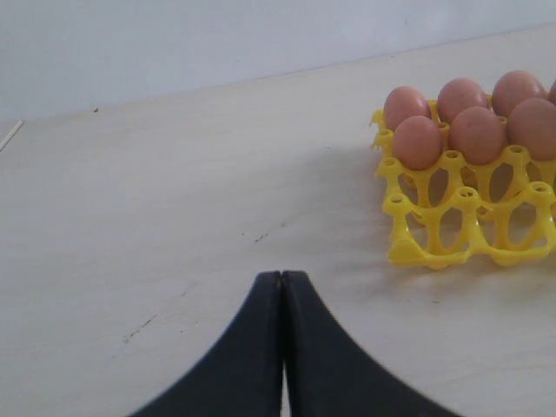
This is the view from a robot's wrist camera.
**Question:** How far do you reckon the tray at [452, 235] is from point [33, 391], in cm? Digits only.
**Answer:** 31.7

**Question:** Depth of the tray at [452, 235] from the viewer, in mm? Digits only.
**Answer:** 334

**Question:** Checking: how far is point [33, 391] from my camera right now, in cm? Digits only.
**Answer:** 28.6

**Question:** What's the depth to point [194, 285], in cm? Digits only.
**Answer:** 34.0

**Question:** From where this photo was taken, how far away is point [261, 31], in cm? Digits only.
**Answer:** 62.1

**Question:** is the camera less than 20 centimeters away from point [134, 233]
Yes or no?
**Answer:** no

